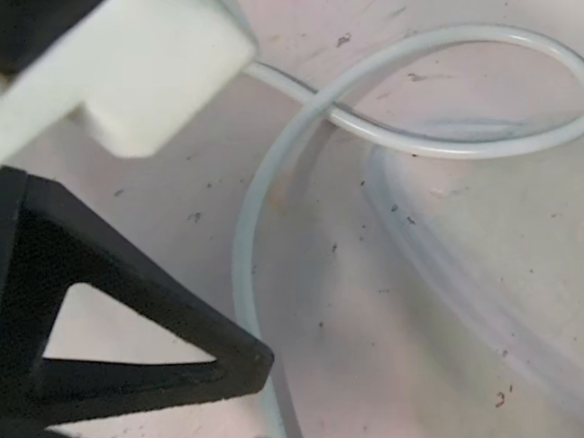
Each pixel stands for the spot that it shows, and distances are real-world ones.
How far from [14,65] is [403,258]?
0.587ft

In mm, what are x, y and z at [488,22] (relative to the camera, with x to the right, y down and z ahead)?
(99, -92, 289)

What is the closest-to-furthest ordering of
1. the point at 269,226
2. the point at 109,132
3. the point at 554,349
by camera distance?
1. the point at 109,132
2. the point at 554,349
3. the point at 269,226

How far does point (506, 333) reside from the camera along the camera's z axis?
22.5 cm

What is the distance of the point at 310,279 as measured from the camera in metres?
0.25

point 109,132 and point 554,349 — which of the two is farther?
point 554,349

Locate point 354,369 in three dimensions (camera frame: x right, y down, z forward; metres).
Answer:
(0.026, 0.053, 0.235)

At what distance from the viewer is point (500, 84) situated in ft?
0.89

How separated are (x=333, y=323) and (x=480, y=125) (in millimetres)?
105

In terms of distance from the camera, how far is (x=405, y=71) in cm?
28.7

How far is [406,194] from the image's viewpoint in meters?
0.26

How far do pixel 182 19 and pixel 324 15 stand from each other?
0.765 feet

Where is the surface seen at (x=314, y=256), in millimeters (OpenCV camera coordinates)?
(12, 14, 258)

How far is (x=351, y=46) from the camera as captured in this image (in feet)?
0.98

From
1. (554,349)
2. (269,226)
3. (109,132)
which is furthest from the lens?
(269,226)

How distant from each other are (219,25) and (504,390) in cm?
17.6

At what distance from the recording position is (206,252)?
271 millimetres

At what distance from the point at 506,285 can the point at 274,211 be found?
0.10 m

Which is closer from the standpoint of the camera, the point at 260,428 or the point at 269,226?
the point at 260,428

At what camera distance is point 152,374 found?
0.573 feet

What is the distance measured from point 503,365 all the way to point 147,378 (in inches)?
4.92

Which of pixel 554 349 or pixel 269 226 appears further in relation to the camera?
pixel 269 226

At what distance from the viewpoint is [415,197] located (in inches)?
10.17
